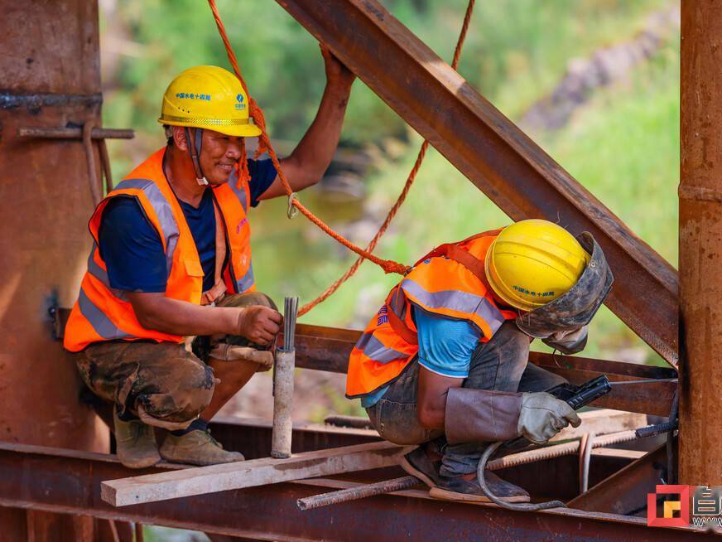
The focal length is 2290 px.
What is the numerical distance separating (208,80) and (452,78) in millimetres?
903

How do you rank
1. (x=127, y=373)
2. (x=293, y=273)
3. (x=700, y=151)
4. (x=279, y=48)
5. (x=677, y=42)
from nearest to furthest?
(x=700, y=151)
(x=127, y=373)
(x=293, y=273)
(x=677, y=42)
(x=279, y=48)

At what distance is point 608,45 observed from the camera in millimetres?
37815

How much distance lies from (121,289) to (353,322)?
48.5 ft

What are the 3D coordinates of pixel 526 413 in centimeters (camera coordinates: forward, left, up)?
(738, -53, -46)

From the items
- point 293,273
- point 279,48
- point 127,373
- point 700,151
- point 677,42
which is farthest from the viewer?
point 279,48

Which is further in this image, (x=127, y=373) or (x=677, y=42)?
(x=677, y=42)

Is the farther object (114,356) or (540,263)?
(114,356)

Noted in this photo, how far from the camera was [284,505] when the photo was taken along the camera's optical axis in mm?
8143

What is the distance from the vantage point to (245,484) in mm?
7937

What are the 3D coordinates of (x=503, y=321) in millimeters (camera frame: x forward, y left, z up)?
(7653, -477, -167)

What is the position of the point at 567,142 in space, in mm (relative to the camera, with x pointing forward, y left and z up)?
(32011, -2886, 1787)

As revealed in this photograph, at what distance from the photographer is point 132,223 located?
321 inches

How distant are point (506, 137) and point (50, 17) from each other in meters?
2.28

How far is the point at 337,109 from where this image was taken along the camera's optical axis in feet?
30.6

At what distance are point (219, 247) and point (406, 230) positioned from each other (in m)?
20.7

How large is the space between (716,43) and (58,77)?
3.57 meters

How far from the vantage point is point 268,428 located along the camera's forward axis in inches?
396

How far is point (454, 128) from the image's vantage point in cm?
833

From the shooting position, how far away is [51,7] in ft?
30.8

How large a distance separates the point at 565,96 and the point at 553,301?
2899 cm

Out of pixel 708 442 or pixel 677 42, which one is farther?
pixel 677 42

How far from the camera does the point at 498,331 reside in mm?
7747
